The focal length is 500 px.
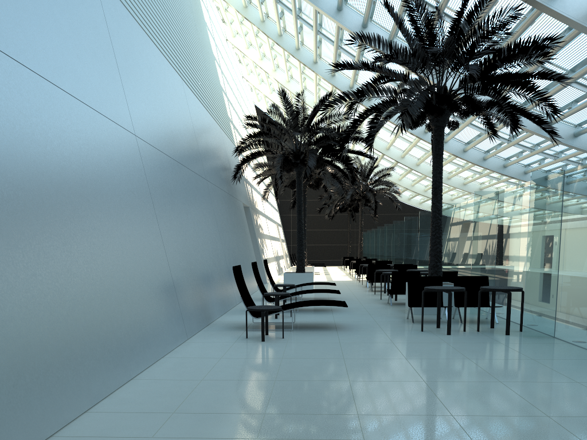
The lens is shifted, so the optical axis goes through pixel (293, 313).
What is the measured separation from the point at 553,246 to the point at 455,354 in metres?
2.71

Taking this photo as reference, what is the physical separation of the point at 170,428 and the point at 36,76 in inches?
148

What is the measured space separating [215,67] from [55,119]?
16786 mm

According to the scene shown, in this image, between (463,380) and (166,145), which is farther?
(166,145)

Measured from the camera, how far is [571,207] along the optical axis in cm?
755

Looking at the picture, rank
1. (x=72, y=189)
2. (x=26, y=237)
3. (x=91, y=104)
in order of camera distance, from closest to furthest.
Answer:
(x=26, y=237)
(x=72, y=189)
(x=91, y=104)

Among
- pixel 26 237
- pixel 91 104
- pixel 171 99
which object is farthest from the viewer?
pixel 171 99

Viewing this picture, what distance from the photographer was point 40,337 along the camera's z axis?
408cm

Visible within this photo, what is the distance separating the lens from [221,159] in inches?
632

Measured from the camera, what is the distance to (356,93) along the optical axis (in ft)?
35.9

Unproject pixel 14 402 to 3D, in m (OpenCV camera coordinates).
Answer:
(-2.00, 0.64, 3.58)

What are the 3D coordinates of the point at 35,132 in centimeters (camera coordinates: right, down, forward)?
(-244, -171, 472)

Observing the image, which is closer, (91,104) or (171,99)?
(91,104)

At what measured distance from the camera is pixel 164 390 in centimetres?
519

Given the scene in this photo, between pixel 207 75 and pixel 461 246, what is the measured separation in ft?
34.6

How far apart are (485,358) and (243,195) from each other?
14775mm

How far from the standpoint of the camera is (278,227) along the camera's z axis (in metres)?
36.6

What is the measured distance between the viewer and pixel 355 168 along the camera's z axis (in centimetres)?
1778

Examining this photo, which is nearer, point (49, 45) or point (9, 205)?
point (9, 205)

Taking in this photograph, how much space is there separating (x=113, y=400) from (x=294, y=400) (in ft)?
5.81

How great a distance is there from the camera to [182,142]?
35.6 ft

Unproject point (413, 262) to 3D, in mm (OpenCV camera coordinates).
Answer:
(4625, -1959, 19246)

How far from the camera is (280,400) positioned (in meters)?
4.84
